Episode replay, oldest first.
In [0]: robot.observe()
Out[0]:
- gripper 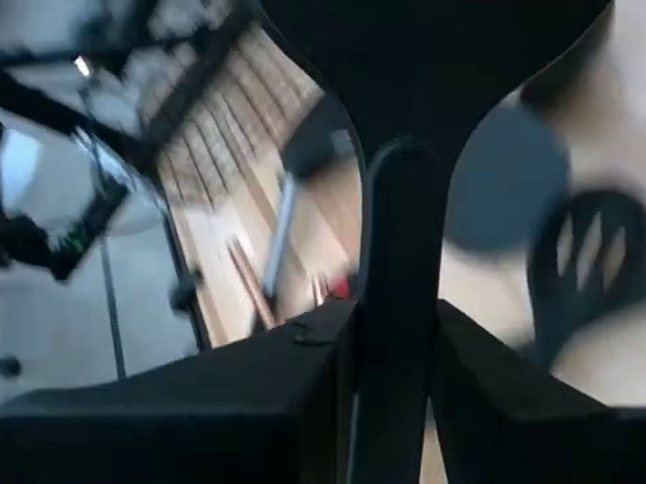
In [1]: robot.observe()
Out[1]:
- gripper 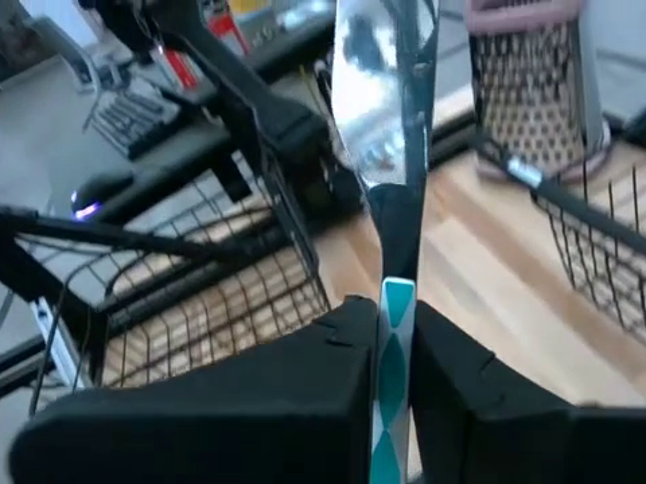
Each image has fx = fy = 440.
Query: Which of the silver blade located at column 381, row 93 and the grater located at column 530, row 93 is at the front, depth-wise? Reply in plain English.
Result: Should be the silver blade.
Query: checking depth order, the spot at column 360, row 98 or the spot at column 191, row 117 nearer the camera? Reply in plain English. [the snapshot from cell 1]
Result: The spot at column 360, row 98 is the nearer one.
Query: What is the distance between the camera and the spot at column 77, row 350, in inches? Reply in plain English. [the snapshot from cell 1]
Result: Roughly 23.0 in from the viewpoint.
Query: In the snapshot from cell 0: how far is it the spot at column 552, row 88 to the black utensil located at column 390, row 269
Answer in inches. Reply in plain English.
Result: About 9.8 in.
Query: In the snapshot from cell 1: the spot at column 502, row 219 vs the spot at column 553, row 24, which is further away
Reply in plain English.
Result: That would be the spot at column 502, row 219.
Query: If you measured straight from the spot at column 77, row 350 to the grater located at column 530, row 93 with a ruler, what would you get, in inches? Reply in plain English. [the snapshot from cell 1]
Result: Straight line: 24.9 in.
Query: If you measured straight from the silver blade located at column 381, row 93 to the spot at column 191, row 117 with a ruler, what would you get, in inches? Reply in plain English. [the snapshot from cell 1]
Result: Roughly 38.4 in in a straight line.
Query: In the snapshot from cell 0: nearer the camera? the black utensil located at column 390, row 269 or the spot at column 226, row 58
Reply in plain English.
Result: That's the black utensil located at column 390, row 269.
